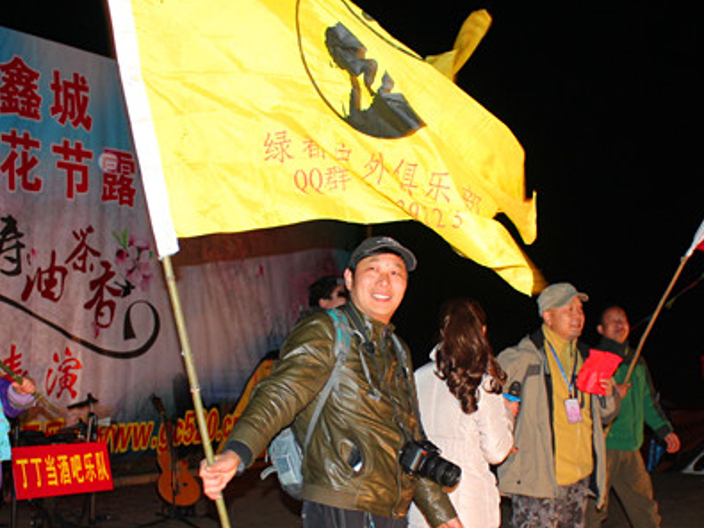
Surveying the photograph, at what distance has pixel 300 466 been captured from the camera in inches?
150

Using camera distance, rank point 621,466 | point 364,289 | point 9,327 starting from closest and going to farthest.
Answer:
point 364,289, point 621,466, point 9,327

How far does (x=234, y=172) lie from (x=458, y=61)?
45.8 inches

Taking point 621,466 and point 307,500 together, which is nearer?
point 307,500

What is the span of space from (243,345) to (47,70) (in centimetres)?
432

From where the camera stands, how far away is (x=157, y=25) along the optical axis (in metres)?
3.43

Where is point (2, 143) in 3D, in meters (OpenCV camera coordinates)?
(-3.86, -1.32, 11.12)

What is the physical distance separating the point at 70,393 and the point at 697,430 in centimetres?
1033

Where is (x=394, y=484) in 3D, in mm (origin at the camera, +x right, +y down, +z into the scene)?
(165, 849, 3757)

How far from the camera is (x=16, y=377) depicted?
517cm

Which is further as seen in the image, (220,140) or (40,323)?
(40,323)

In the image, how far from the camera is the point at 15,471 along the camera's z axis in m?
7.83

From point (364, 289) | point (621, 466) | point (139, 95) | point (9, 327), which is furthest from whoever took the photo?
point (9, 327)

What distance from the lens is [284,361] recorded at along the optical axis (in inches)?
146

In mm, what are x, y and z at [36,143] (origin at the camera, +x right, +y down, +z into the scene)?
(-3596, -1359, 11463)

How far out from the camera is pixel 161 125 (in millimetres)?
3368

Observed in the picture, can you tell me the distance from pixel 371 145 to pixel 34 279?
836 cm

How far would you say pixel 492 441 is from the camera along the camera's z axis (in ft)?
15.1

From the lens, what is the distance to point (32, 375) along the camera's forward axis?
36.6ft

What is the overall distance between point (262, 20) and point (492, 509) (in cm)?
245

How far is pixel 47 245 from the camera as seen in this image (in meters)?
11.4

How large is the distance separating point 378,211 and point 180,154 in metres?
0.76

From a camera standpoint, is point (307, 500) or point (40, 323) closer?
point (307, 500)
